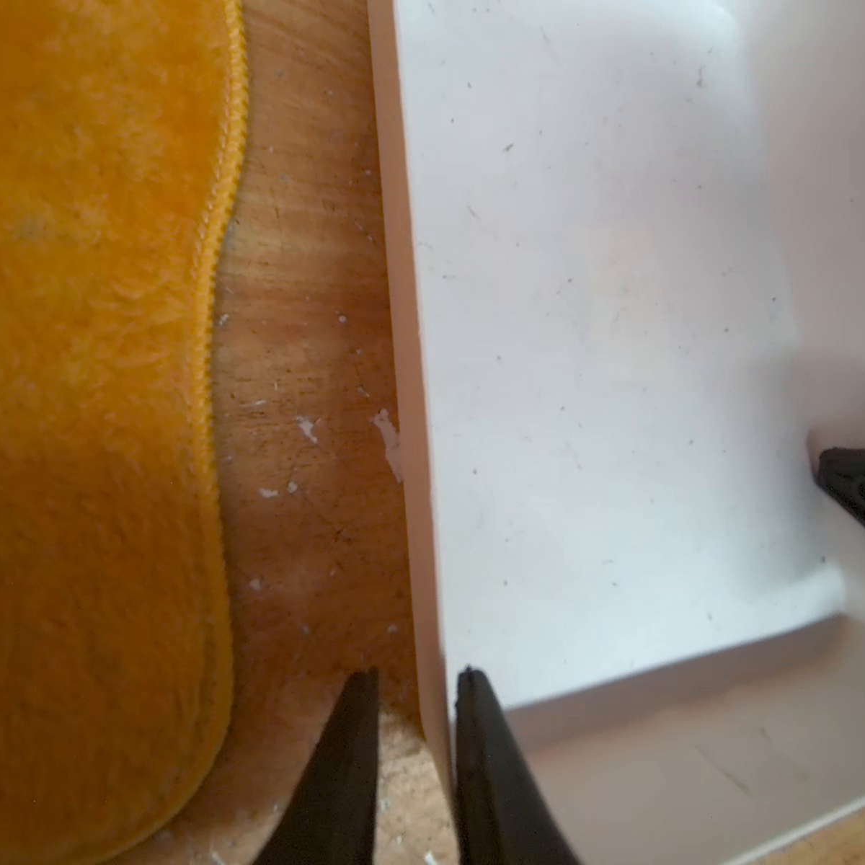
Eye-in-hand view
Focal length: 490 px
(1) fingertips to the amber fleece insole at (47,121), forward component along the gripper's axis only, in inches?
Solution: Something like 2.5 inches.
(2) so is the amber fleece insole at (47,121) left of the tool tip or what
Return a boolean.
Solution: True
